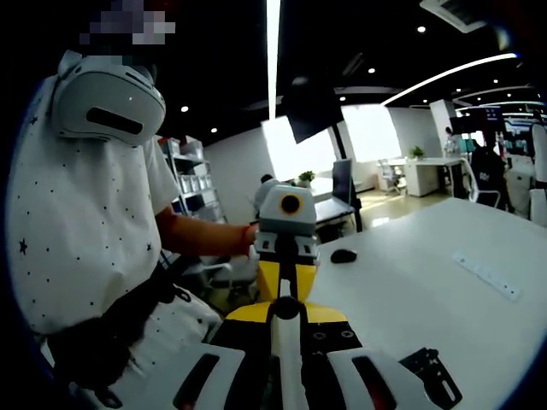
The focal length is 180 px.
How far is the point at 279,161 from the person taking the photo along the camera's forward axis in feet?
14.271

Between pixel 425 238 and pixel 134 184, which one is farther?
pixel 425 238

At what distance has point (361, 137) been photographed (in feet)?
14.160

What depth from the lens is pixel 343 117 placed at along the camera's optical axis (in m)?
0.646

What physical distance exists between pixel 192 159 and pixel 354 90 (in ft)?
12.742

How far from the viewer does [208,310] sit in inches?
11.23

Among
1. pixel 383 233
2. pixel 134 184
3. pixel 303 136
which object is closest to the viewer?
pixel 134 184

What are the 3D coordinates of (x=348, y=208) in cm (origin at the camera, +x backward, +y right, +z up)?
(-87.0, 33.1, 5.2)

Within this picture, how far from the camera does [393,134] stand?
4.243 m

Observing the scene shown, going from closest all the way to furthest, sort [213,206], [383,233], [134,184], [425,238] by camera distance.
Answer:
[134,184] < [425,238] < [383,233] < [213,206]

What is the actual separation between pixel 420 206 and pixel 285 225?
3656 mm

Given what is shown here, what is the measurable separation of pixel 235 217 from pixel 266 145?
198.0 cm

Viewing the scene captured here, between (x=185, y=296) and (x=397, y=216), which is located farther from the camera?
(x=397, y=216)

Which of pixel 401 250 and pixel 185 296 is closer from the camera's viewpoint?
pixel 185 296

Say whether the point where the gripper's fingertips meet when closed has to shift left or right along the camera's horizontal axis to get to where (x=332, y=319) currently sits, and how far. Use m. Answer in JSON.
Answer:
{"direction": "right", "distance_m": 0.022}

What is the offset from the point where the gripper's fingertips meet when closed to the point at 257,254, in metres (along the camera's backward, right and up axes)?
(-0.075, -0.032, 0.023)

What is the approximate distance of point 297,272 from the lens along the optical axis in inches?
7.01

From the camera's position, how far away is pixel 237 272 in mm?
1519

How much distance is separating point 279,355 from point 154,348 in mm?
290

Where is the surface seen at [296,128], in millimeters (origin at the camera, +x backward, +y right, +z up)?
(-1141, 96, 626)

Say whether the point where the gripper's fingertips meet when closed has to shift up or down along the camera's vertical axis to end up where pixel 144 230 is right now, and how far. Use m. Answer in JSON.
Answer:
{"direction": "up", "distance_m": 0.047}

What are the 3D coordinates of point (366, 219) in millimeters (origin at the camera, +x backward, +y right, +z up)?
(-3057, 1523, 3)

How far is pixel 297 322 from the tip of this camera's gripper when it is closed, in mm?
361

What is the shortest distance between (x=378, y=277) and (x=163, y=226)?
1.956ft

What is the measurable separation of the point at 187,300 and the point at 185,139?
10.608 ft

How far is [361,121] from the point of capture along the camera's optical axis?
422.7 cm

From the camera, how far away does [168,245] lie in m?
0.352
